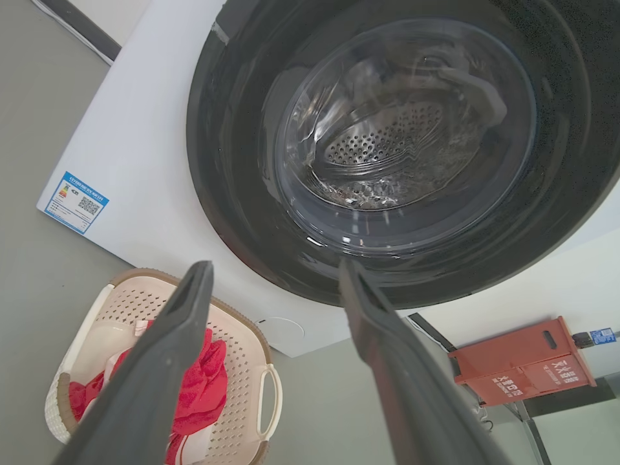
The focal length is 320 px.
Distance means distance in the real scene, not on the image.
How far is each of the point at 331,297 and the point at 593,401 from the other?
2.198 m

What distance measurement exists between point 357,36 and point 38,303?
1.775 ft

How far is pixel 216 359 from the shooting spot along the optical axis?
482 mm

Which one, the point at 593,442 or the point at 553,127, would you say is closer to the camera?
the point at 553,127

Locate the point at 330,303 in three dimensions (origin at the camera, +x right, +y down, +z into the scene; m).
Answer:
(0.031, 0.117, 0.531)

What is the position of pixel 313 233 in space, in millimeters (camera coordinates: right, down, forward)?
(4, 2, 467)

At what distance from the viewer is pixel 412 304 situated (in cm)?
51.8

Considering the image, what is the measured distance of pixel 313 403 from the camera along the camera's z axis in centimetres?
75.9

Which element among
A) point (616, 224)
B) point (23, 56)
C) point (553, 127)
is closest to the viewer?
point (553, 127)

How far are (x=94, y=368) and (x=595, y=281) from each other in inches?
65.29

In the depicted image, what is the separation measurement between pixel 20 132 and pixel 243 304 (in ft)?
1.678

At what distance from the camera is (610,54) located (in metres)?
0.286

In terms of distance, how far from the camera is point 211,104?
0.319 metres

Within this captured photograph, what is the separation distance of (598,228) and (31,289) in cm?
82.3

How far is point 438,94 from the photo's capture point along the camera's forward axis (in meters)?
0.366

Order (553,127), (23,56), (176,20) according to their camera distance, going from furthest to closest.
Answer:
1. (23,56)
2. (553,127)
3. (176,20)

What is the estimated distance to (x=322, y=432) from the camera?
73.4cm

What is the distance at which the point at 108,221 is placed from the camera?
45.1 centimetres

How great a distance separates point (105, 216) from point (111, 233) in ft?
0.114

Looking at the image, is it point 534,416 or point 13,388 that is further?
point 534,416

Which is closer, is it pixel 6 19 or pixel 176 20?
pixel 176 20

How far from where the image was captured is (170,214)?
44.2cm

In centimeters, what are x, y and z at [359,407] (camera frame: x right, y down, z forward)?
(13.3, 47.6, 88.6)
